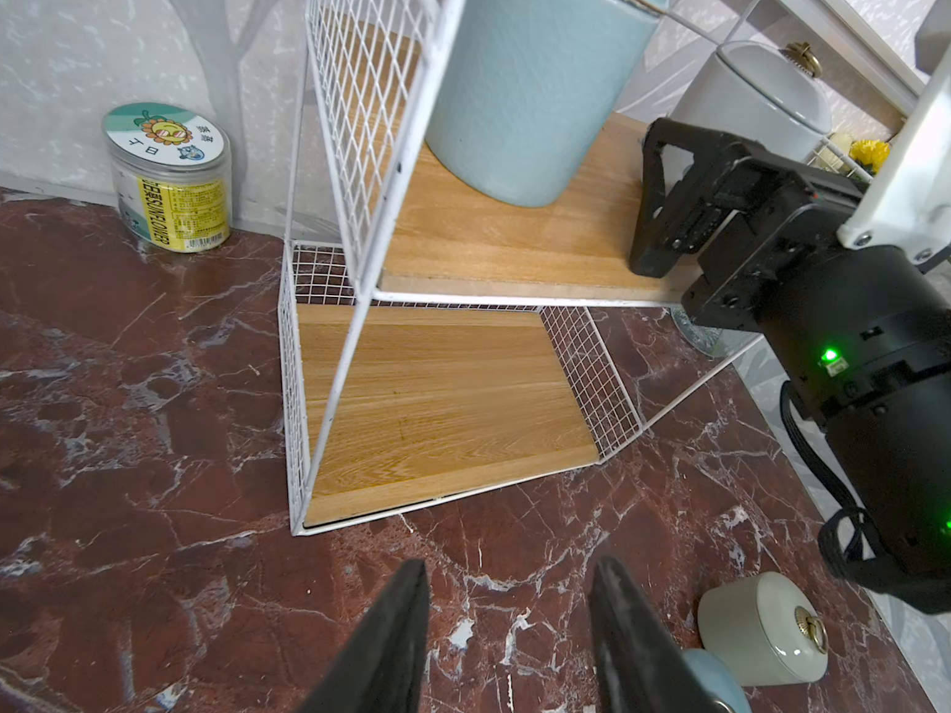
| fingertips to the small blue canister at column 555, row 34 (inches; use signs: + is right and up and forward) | [+1, +4, +4] |
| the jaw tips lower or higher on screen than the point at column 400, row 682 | higher |
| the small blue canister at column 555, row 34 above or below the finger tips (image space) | above |
